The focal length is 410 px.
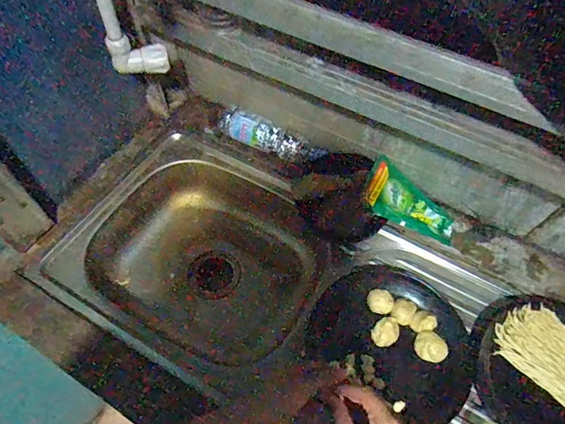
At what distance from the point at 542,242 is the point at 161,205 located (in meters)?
0.737

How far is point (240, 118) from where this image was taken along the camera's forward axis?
0.849 meters

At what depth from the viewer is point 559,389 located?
622mm

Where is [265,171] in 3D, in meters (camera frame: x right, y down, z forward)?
(-0.035, -0.083, 0.841)

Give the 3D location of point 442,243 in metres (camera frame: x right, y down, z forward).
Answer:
(0.295, 0.057, 0.749)

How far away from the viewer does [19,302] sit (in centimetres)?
64.6

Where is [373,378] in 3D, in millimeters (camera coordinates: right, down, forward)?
(139, 253, 620)

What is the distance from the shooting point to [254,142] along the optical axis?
33.06 inches

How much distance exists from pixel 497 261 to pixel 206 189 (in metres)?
0.599

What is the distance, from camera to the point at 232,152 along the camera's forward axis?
86.8cm

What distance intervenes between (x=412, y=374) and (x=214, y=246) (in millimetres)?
438

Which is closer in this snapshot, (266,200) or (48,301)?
(48,301)

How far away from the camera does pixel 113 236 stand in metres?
0.822

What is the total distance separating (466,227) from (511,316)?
178 millimetres

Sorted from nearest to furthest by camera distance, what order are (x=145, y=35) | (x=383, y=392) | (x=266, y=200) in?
(x=383, y=392)
(x=145, y=35)
(x=266, y=200)

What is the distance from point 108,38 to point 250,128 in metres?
0.304

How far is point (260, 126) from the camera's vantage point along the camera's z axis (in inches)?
32.73

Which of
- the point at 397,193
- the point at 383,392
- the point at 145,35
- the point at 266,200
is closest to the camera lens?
the point at 383,392

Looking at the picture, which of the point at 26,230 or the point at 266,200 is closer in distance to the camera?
the point at 26,230

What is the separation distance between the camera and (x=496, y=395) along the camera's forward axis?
62.4cm

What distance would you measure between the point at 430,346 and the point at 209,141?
1.958 ft

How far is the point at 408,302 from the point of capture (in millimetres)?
672

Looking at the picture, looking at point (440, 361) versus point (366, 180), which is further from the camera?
point (366, 180)
